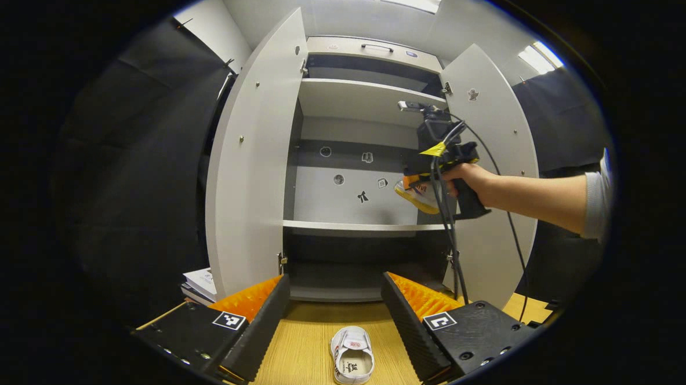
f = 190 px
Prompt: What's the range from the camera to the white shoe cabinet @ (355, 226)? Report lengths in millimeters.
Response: 401 millimeters

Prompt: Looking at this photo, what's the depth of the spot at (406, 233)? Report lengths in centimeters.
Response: 65.0 centimeters

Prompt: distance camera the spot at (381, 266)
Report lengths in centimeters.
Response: 58.9 centimeters

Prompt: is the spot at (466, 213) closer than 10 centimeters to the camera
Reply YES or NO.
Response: NO

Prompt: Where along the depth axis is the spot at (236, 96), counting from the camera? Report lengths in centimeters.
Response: 15.6 centimeters

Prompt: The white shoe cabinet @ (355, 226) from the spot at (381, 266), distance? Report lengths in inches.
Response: 11.9 inches

